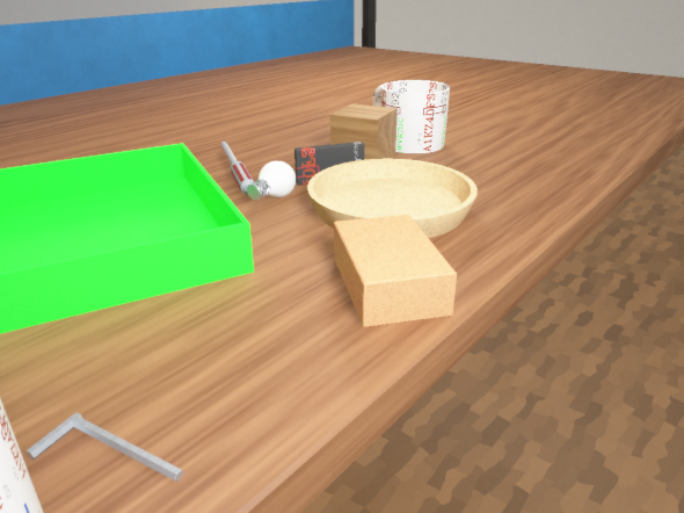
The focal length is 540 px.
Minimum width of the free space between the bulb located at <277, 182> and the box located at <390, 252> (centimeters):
9.9
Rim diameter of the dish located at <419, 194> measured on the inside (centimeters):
12.2
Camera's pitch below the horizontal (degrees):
29
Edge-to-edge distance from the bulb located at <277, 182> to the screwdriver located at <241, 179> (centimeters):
0.7
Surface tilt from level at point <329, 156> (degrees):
90
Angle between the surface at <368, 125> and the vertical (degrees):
0
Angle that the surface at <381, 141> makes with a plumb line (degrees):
0
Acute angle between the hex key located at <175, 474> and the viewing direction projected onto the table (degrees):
62
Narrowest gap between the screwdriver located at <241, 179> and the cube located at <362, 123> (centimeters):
8.5
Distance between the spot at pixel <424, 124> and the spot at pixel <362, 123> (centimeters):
8.0
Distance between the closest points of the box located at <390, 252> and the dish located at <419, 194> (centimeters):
0.8
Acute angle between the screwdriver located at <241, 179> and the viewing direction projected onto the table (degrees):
20
